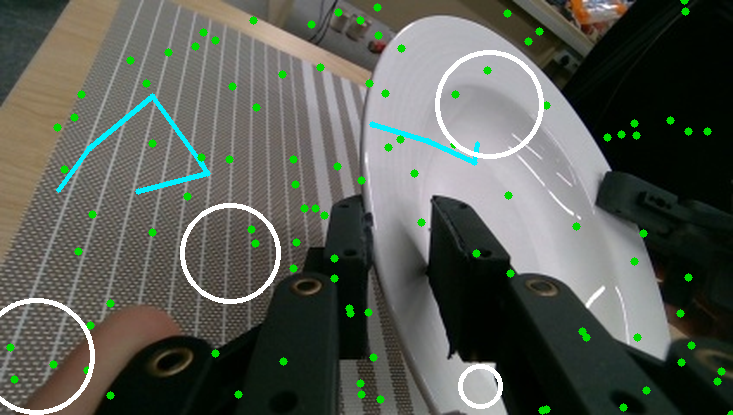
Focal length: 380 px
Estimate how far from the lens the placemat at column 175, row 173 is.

approximately 8.6 inches

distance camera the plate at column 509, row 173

approximately 7.7 inches

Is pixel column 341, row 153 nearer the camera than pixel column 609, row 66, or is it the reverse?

pixel column 341, row 153

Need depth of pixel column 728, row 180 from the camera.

approximately 32.3 inches

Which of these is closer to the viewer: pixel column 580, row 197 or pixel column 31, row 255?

pixel column 31, row 255

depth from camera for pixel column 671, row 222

approximately 8.4 inches

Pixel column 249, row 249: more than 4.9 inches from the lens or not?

yep

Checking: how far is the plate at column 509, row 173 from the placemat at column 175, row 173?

approximately 7.4 inches

